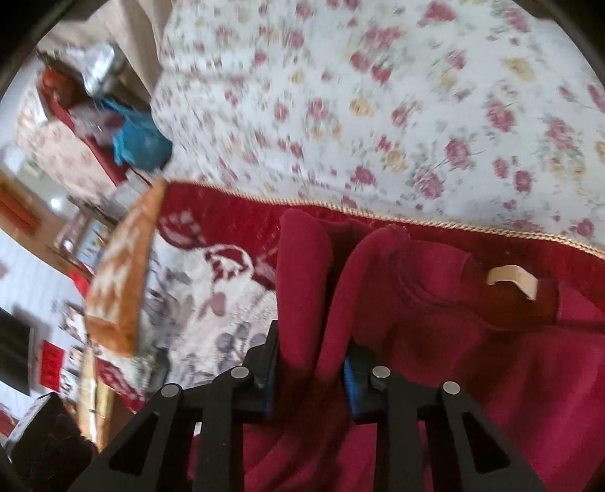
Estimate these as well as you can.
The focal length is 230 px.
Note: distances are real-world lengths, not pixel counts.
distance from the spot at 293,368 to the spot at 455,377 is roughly 12.0cm
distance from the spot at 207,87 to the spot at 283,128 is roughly 23.1cm
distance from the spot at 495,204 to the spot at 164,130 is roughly 77.4cm
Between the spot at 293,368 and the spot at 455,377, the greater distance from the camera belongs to the spot at 455,377.
